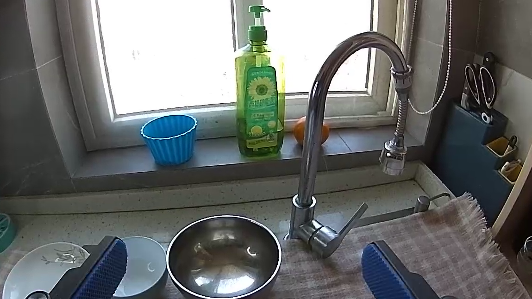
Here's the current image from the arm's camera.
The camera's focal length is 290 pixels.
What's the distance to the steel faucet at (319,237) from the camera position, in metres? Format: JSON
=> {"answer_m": 0.394}
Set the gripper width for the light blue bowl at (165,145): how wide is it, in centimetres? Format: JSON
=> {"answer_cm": 9.7}
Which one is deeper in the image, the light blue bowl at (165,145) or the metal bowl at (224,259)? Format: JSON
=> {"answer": "light blue bowl"}
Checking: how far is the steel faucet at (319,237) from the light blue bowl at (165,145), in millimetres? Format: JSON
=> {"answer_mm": 315}
